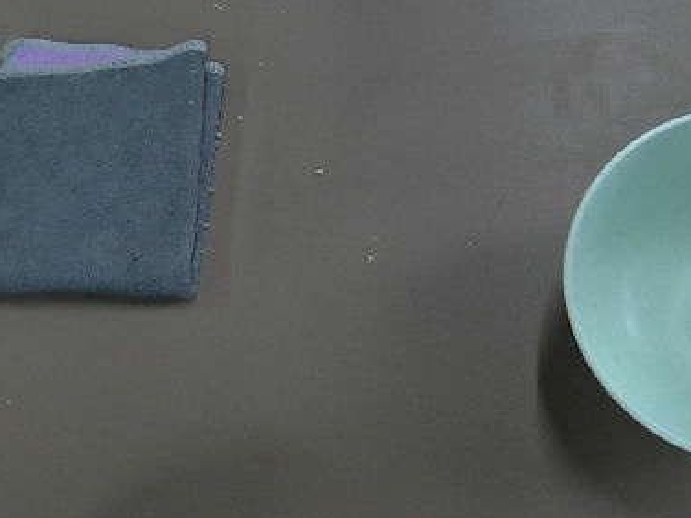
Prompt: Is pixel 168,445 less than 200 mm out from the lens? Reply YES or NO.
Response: NO

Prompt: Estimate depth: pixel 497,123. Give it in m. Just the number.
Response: 0.393

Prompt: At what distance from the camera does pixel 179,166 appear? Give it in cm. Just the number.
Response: 40.6

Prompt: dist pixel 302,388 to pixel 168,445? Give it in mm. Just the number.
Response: 65

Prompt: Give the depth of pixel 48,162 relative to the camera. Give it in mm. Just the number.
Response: 423

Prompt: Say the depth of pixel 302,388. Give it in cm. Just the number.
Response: 38.1

